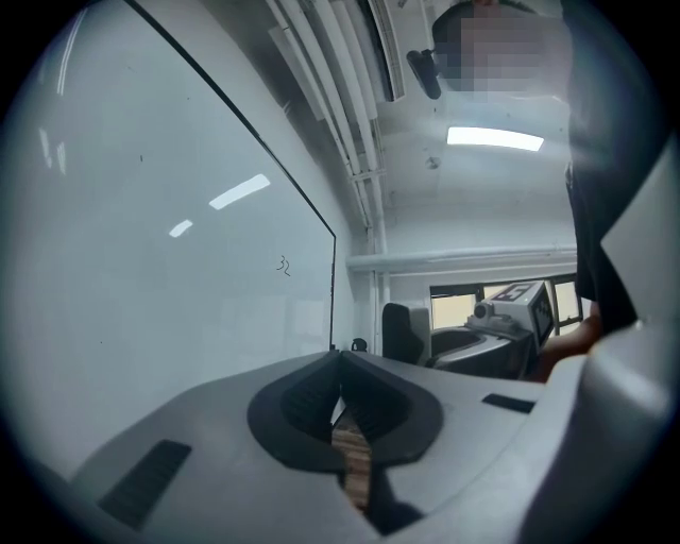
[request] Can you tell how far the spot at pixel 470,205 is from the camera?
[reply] approx. 2.301 meters
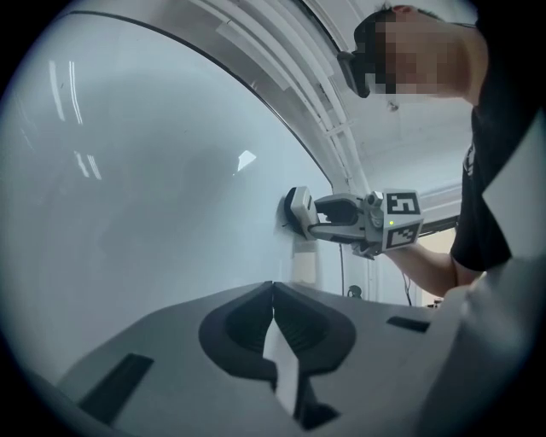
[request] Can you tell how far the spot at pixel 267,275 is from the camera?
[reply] approx. 0.172 meters
